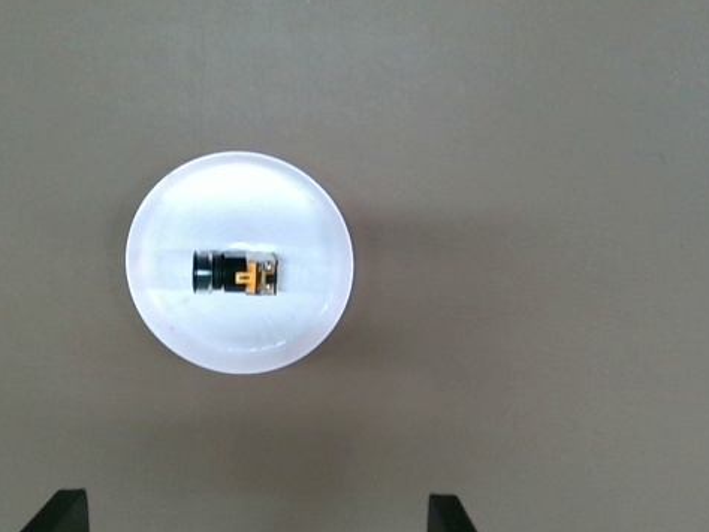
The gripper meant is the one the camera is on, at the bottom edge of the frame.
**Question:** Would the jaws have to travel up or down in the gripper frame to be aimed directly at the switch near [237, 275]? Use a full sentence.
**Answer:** In the tool frame, the vertical direction toward the switch near [237, 275] is up.

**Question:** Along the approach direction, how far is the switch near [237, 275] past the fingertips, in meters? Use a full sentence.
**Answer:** The axial distance from the jaws to the switch near [237, 275] is 0.296 m.

